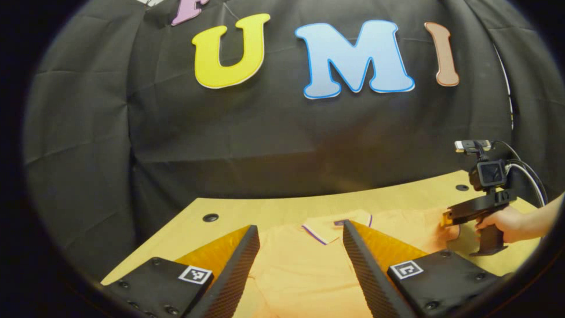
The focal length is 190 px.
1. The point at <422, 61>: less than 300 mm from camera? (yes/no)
No
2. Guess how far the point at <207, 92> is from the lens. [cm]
63 cm
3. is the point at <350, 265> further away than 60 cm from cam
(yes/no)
No
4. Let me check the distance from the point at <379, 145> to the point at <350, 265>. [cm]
45 cm
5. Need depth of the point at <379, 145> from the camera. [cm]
57 cm
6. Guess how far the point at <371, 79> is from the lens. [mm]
506 mm
